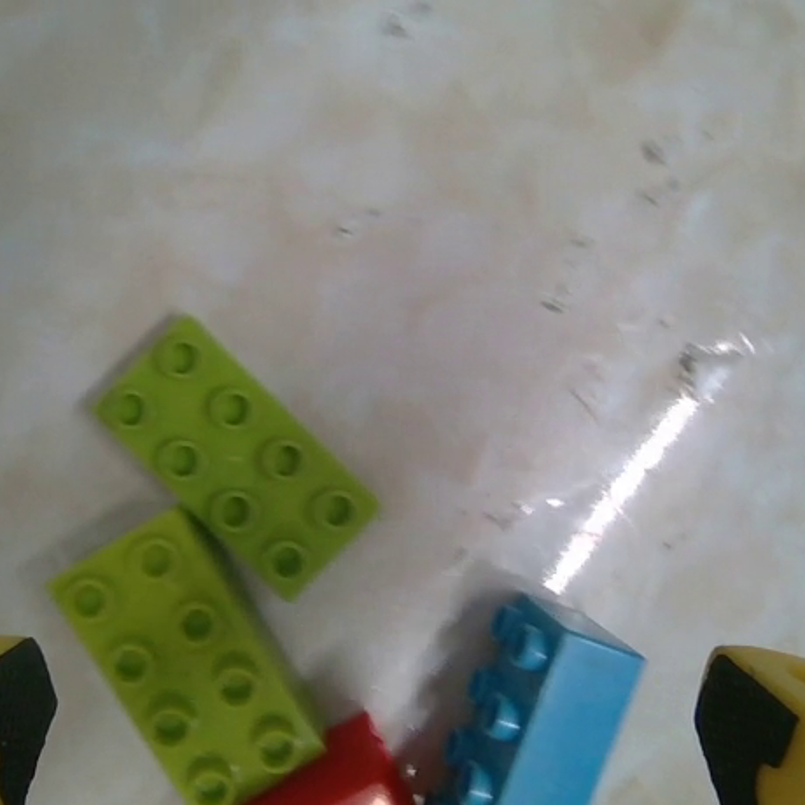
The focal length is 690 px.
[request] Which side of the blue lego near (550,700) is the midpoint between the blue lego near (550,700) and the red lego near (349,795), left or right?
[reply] left
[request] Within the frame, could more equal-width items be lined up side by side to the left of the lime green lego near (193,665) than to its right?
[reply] no
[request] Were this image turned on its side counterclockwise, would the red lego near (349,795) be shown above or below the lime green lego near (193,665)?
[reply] above
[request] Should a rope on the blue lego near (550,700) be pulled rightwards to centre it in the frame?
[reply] no
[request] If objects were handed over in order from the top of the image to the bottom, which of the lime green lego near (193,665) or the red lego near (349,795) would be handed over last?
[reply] the red lego
